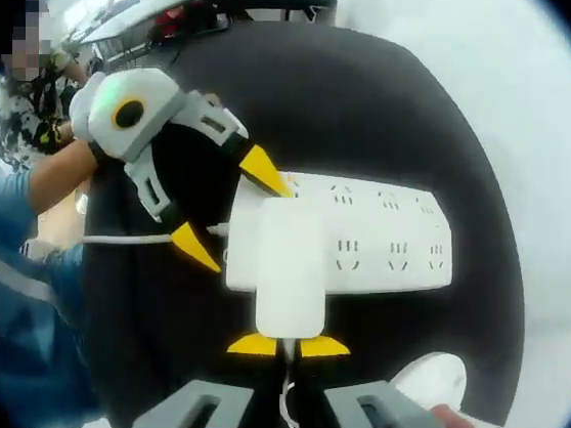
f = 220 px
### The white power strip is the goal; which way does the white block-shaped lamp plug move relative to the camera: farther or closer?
farther

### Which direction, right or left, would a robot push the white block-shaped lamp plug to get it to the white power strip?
right

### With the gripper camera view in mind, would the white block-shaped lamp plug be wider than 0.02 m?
yes

